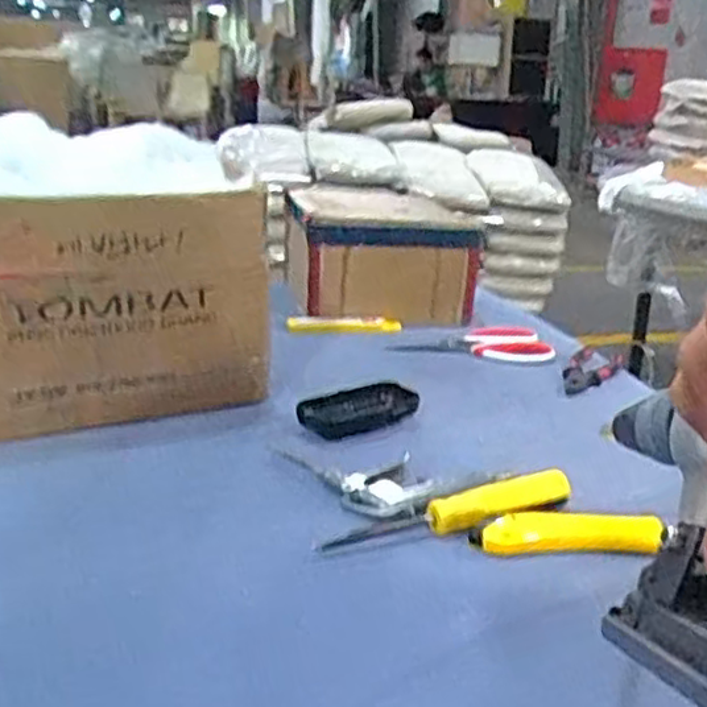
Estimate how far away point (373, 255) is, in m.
1.028
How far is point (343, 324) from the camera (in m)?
1.011
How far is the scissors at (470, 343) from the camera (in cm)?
99.1
